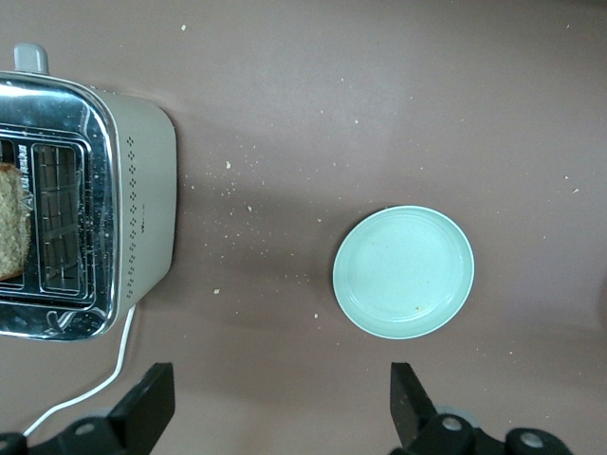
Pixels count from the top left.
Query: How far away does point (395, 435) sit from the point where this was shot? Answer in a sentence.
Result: I'd estimate 60.5 cm.
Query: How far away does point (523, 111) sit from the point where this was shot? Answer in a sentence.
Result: I'd estimate 48.4 cm.
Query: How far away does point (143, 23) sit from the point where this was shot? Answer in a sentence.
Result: I'd estimate 45.4 cm.
